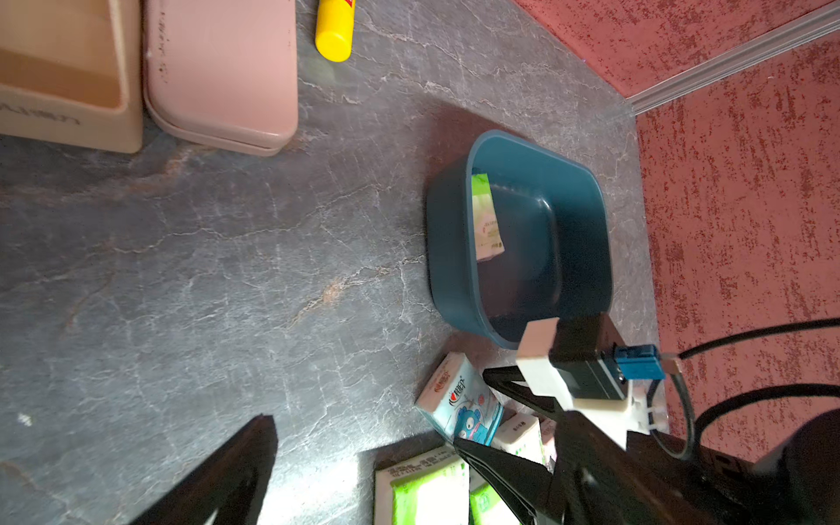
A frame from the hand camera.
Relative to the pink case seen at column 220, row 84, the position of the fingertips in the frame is lower.
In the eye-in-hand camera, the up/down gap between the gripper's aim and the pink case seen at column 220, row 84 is 10 centimetres up.
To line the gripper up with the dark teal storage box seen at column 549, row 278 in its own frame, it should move 17 centimetres right and 10 centimetres down.
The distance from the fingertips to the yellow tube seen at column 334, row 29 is 24 centimetres.
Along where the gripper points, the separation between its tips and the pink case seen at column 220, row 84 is 12 centimetres.
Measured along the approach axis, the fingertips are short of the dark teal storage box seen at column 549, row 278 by 27 centimetres.
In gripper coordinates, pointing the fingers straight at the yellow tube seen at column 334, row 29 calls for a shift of 6 centimetres left and 13 centimetres up.
